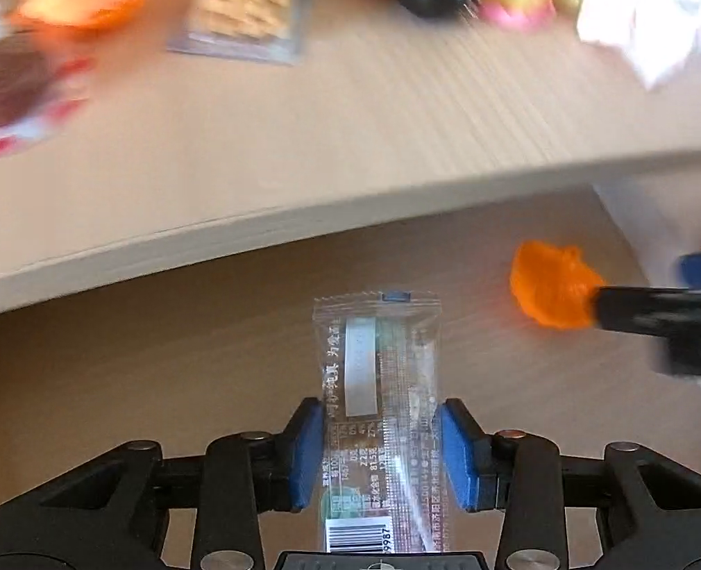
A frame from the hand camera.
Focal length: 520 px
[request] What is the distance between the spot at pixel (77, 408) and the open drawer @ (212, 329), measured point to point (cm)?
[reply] 7 centimetres
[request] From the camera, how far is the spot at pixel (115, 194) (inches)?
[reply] 5 inches
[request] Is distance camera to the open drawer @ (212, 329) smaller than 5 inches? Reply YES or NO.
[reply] NO
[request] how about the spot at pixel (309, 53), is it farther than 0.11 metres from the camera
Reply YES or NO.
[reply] YES
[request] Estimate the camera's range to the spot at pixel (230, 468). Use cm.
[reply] 9 centimetres
